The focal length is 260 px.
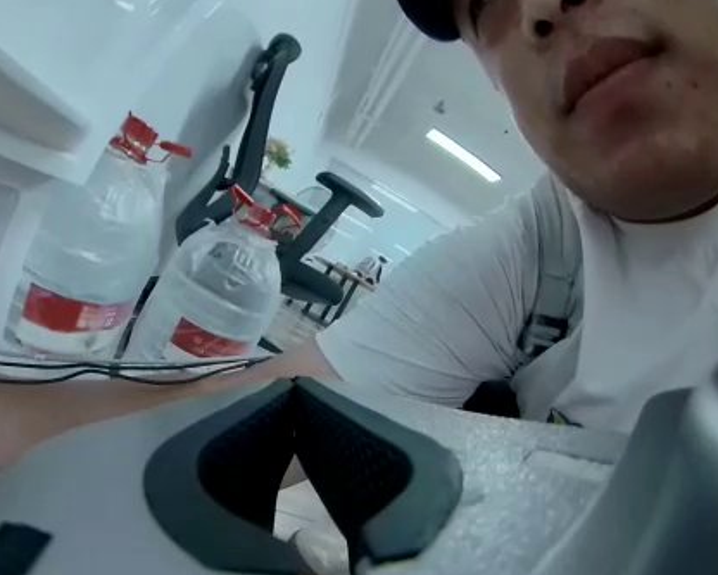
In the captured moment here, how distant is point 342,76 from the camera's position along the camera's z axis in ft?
8.843

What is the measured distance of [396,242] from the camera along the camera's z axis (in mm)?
4337

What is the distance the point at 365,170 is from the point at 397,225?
3.534 ft

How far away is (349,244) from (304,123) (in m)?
2.187

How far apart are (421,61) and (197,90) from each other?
120.84 inches

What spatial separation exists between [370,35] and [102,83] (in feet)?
10.633

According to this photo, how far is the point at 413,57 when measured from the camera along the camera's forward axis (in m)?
2.011

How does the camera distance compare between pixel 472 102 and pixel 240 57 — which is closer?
pixel 240 57

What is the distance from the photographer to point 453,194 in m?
4.510

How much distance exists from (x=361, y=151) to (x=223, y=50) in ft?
13.035

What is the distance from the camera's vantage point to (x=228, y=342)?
0.470 m

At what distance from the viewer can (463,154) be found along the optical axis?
333.0cm

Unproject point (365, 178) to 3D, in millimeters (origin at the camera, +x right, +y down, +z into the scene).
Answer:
(146, -1782, 4101)

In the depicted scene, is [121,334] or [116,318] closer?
[116,318]

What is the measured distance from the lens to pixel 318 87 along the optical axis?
182.5 centimetres

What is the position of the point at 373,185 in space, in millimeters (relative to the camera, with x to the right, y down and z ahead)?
(285, -1670, 4149)

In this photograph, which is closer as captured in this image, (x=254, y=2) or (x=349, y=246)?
(x=254, y=2)

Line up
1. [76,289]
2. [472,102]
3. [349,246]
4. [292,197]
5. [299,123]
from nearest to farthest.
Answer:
[76,289], [292,197], [299,123], [472,102], [349,246]

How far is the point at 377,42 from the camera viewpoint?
2157 millimetres

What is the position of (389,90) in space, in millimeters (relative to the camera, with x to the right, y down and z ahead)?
(455, -2245, 2552)

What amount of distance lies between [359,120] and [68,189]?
3849mm

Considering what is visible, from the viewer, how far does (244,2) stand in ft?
1.443

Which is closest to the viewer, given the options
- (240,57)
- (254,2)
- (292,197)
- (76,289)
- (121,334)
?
(76,289)
